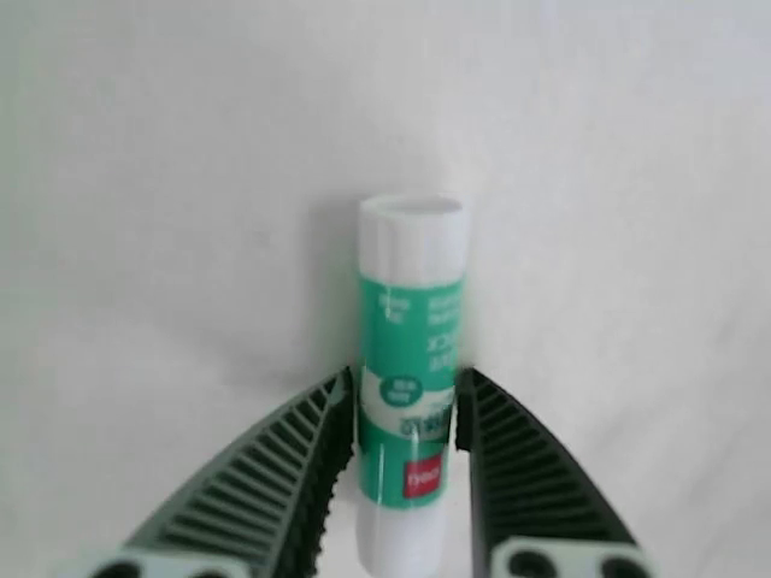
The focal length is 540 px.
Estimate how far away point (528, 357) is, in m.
0.136
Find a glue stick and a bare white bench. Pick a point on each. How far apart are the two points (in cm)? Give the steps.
Glue stick: at (412, 301), depth: about 11.2 cm
Bare white bench: at (143, 181), depth: about 12.0 cm
Difference across the image: about 6.4 cm
Depth difference = 12.0 - 11.2 = 0.8 cm
Total distance = sqrt(difference across the image^2 + depth difference^2) = sqrt(6.4^2 + 0.8^2) = 6.4 cm
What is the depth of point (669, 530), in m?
0.152
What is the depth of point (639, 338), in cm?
13.6
